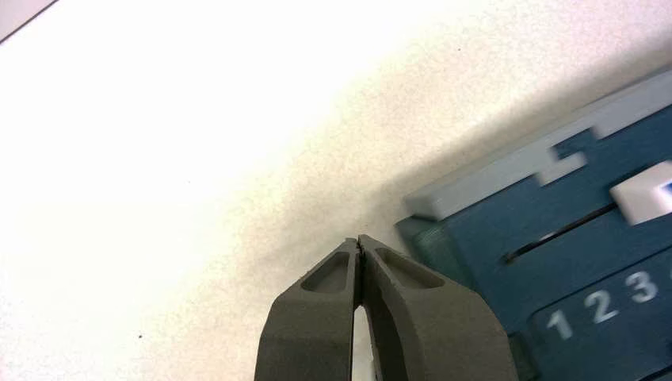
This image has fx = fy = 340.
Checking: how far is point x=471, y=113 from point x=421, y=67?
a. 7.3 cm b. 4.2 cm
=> b
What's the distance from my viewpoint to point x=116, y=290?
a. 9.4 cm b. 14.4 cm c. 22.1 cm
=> c
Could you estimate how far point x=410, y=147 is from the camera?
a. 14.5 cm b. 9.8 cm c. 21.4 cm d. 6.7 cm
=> c
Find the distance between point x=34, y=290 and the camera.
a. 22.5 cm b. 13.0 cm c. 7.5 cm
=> a
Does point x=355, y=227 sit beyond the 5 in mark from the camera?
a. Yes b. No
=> a
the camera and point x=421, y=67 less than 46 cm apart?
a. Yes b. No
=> a
